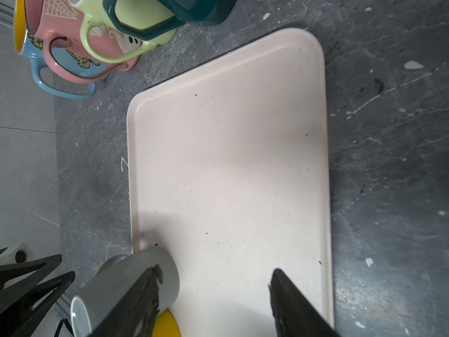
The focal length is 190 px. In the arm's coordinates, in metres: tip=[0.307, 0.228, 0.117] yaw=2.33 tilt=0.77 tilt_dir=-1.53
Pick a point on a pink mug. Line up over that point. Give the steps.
Pink mug: at (54, 20)
Spot straight below the gripper: (276, 226)
Gap right in the image ≈ -0.204 m
Gap up in the image ≈ 0.205 m
Image right, in the arm's axes = (cos(yaw), sin(yaw)) = (cos(2.33), sin(2.33)) = (-0.688, 0.725)
Image up, in the arm's axes = (-sin(yaw), cos(yaw)) = (-0.725, -0.688)
Move = gap right × image right + gap up × image up = -0.204 × (-0.688, 0.725) + 0.205 × (-0.725, -0.688) = (-0.008, -0.289) m
Goal = tip + move = (0.307, 0.228) + (-0.008, -0.289) = (0.299, -0.061) m
Distance to move = √((-0.008)² + (-0.289)²) = 0.289 m
Lined up before moving (within 0.02 m)? 0.289 ≥ 0.02, so no
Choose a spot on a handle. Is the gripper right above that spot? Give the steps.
Handle: at (172, 22)
Spot straight below the gripper: (276, 226)
Gap right in the image ≈ -0.093 m
Gap up in the image ≈ 0.194 m
Image right, in the arm's axes = (cos(yaw), sin(yaw)) = (cos(2.33), sin(2.33)) = (-0.688, 0.725)
Image up, in the arm's axes = (-sin(yaw), cos(yaw)) = (-0.725, -0.688)
Move = gap right × image right + gap up × image up = -0.093 × (-0.688, 0.725) + 0.194 × (-0.725, -0.688) = (-0.077, -0.201) m
Goal = tip + move = (0.307, 0.228) + (-0.077, -0.201) = (0.230, 0.027) m
Distance to move = √((-0.077)² + (-0.201)²) = 0.215 m
Lined up (within 0.02 m)? 0.215 ≥ 0.02, so no
